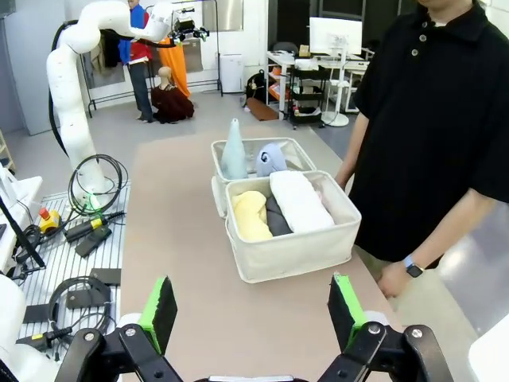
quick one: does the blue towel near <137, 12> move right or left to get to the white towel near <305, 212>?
right

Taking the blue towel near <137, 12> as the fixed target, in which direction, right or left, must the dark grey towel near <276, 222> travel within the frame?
left

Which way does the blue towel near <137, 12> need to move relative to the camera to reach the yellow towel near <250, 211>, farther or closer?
closer

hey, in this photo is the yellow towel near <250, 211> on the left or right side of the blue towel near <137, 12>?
right

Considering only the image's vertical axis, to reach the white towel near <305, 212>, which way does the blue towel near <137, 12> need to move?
down

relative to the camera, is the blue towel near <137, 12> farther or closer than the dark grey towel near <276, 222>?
farther

